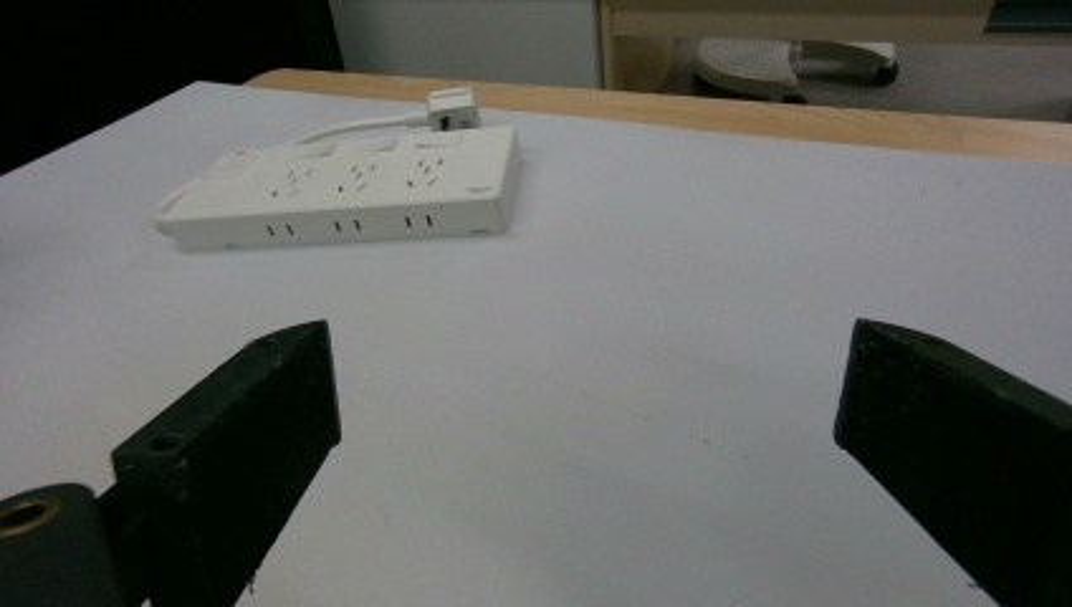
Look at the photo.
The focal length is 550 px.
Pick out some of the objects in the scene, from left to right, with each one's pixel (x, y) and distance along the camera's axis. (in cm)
- white power strip: [428, 183]; 31.8 cm
- office chair base: [848, 51]; 175.8 cm

